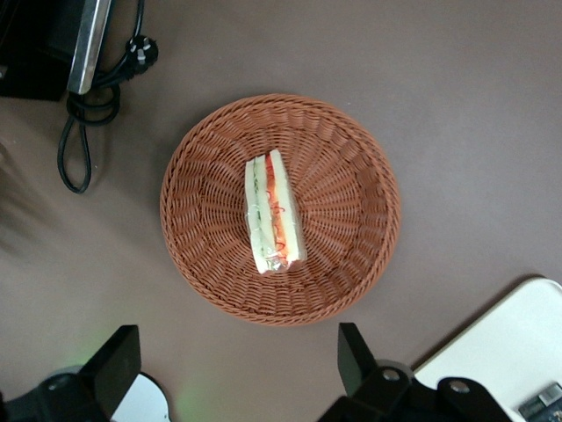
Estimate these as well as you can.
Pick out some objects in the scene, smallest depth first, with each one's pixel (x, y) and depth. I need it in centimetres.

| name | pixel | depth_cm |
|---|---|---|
| black electronic device | [38, 38] | 34.6 |
| wrapped sandwich | [277, 241] | 35.9 |
| black power cable | [141, 52] | 39.5 |
| brown wicker basket | [344, 186] | 43.8 |
| white tray | [514, 350] | 50.0 |

